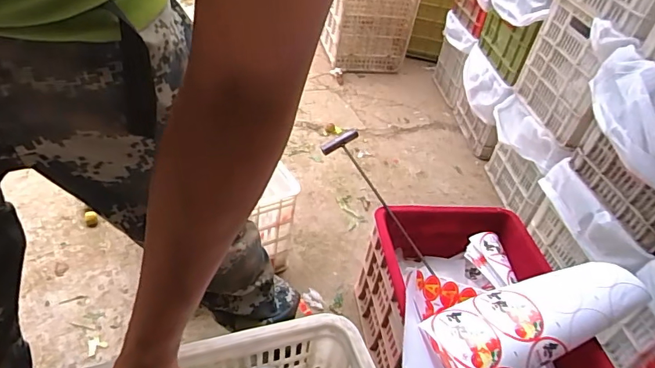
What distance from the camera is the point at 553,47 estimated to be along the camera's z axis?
1.37m

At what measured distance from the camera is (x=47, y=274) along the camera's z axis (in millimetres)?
1122

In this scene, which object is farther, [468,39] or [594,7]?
[468,39]

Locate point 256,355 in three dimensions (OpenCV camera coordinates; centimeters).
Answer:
(-9.1, 22.1, 58.4)

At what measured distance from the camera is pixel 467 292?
3.177 feet

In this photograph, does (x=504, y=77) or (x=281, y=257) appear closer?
(x=281, y=257)

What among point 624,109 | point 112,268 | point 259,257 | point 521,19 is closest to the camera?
point 259,257

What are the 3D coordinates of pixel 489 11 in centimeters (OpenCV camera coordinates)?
(60.9, -64.7, 177.2)

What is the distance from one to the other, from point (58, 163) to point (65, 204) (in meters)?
0.91

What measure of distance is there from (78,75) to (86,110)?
3.8 cm

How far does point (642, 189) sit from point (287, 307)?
84.0 centimetres

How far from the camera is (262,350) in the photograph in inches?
22.82

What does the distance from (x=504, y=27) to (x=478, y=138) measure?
40.9 cm

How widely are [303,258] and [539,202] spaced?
740mm

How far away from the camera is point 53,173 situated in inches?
21.16

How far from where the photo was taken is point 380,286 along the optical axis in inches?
41.11

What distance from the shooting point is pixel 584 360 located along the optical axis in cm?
85.5

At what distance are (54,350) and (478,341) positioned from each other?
867mm

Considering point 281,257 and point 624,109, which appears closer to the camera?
point 624,109

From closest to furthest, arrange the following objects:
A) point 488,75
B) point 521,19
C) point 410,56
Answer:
point 521,19, point 488,75, point 410,56

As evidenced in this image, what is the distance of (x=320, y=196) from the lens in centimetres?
150.8

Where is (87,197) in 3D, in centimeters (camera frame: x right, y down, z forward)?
(-30.0, 1.7, 57.4)

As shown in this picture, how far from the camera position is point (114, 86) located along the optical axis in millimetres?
485
